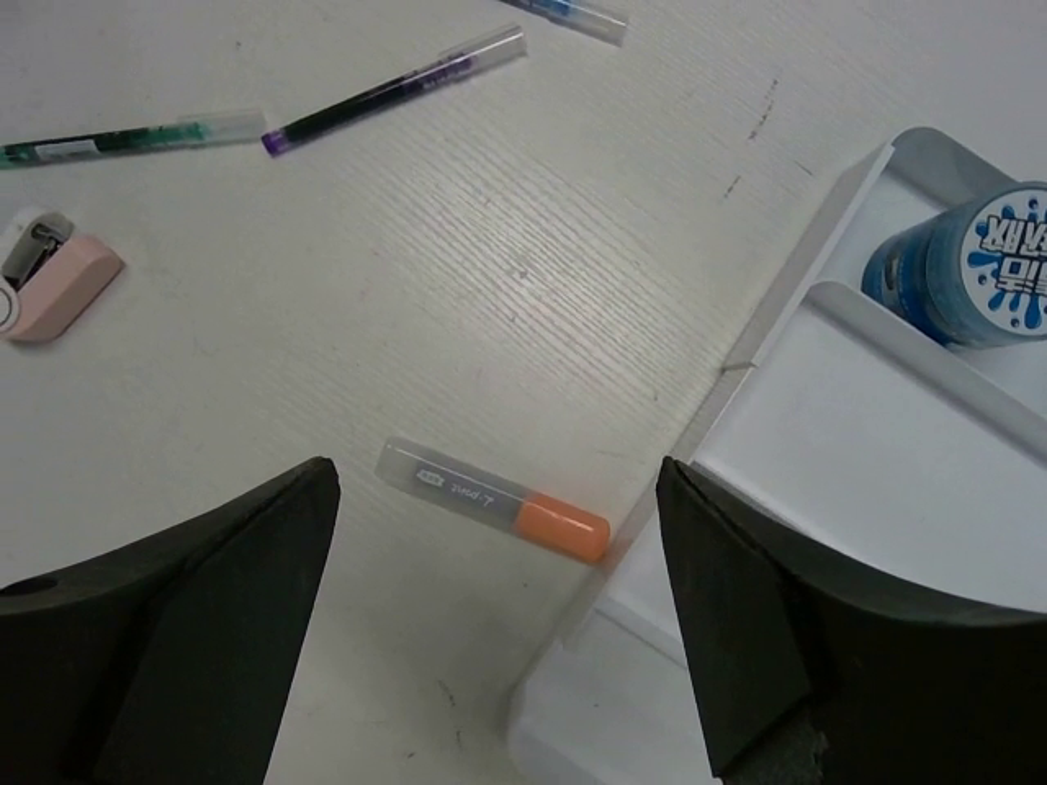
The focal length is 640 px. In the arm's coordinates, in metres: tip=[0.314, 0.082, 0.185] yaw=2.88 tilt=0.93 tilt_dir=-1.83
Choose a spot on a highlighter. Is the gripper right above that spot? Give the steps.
Highlighter: pixel (431, 475)
Going straight down, the gripper lands at: (509, 451)
Gap right in the picture ≈ -0.039 m
Gap up in the picture ≈ -0.013 m
Picture right, in the arm's axes = (cos(yaw), sin(yaw)) = (cos(2.88), sin(2.88)) = (-0.966, 0.259)
Picture up, in the arm's axes = (-sin(yaw), cos(yaw)) = (-0.259, -0.966)
Move = gap right × picture right + gap up × picture up = -0.039 × (-0.966, 0.259) + (-0.013) × (-0.259, -0.966) = (0.041, 0.002) m
Target = tip + move = (0.314, 0.082) + (0.041, 0.002) = (0.355, 0.084) m
Length of the move = √(0.041² + 0.002²) = 0.041 m
Lined up (within 0.02 m)? 0.041 ≥ 0.02, so no
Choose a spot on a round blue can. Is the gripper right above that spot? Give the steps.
Round blue can: pixel (966, 273)
Going straight down, the gripper lands at: (509, 451)
Gap right in the picture ≈ 0.182 m
Gap up in the picture ≈ 0.074 m
Picture right, in the arm's axes = (cos(yaw), sin(yaw)) = (cos(2.88), sin(2.88)) = (-0.966, 0.259)
Picture up, in the arm's axes = (-sin(yaw), cos(yaw)) = (-0.259, -0.966)
Move = gap right × picture right + gap up × picture up = 0.182 × (-0.966, 0.259) + 0.074 × (-0.259, -0.966) = (-0.195, -0.024) m
Target = tip + move = (0.314, 0.082) + (-0.195, -0.024) = (0.119, 0.058) m
Length of the move = √((-0.195)² + (-0.024)²) = 0.196 m
Lined up (within 0.02 m)? 0.196 ≥ 0.02, so no
